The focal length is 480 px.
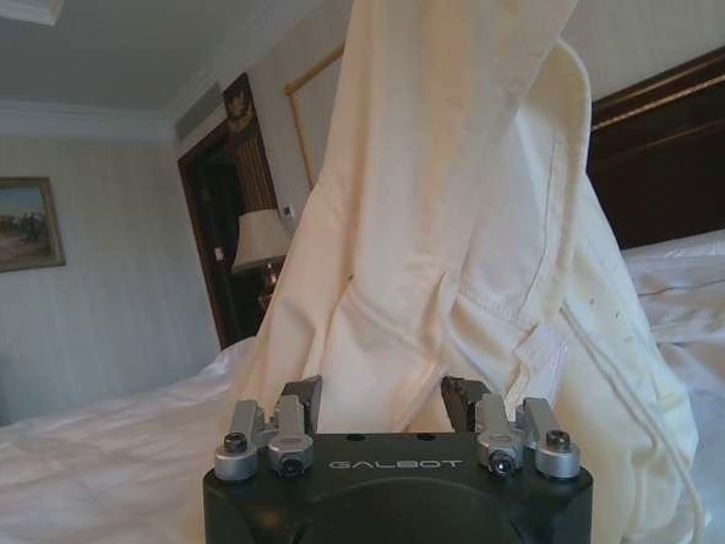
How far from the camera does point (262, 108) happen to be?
3.043 metres

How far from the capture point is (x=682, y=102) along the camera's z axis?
1.503 m

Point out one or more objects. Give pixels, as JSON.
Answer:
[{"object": "shirt", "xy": [451, 226]}]

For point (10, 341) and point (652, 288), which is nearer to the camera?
point (652, 288)

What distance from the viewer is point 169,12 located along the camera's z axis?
8.886 feet

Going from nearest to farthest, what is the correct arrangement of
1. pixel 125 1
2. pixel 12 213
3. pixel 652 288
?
pixel 652 288
pixel 125 1
pixel 12 213

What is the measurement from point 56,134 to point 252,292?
1.800 m

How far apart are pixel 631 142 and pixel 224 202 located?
312.6cm

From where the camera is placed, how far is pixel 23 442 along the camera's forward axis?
101.4cm

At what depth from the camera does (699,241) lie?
128.8cm

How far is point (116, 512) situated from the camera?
1.607 feet

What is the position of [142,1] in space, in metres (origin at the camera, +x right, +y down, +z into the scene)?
(-1.174, -1.443, 2.563)

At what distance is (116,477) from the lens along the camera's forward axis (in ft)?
1.915

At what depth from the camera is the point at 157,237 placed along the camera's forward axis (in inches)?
146.79

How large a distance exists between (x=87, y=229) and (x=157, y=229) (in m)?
0.498

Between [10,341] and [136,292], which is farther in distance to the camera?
[136,292]

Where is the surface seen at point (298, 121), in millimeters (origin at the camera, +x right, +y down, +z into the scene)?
(-375, -874, 2819)

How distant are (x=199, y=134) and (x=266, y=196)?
963 mm
